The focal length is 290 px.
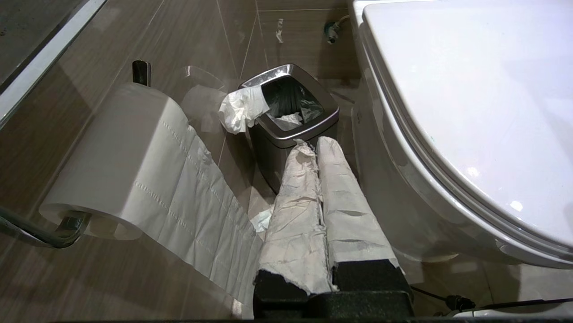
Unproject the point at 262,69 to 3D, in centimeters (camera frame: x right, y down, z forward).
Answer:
(-8.7, -33.9, 103.9)

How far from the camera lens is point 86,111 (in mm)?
268

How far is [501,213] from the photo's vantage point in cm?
31.6

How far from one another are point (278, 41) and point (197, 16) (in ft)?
1.970

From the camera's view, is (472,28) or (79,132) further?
(472,28)

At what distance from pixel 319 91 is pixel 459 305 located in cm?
50.3

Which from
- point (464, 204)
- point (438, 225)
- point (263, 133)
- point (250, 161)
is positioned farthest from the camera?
point (250, 161)

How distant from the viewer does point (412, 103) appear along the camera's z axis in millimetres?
405

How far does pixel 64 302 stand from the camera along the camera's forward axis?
0.233m

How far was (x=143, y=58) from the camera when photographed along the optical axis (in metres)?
0.340

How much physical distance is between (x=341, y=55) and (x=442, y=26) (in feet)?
1.909

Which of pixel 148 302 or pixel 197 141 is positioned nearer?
pixel 197 141

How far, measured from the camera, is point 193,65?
47.6 centimetres

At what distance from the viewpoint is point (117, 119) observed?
19.8 cm

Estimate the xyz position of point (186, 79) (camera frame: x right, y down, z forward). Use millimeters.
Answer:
(-156, -133, 455)

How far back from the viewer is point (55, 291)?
22.4cm

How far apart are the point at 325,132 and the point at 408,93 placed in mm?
251

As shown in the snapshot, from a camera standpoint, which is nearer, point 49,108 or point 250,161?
point 49,108

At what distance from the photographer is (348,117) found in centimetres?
101.8

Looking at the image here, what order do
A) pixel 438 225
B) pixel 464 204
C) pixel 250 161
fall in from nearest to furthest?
pixel 464 204 → pixel 438 225 → pixel 250 161

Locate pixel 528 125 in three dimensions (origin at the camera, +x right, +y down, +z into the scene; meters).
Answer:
(0.310, -0.049, 0.369)

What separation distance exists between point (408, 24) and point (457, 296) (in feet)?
1.683

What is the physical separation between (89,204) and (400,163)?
38.9cm
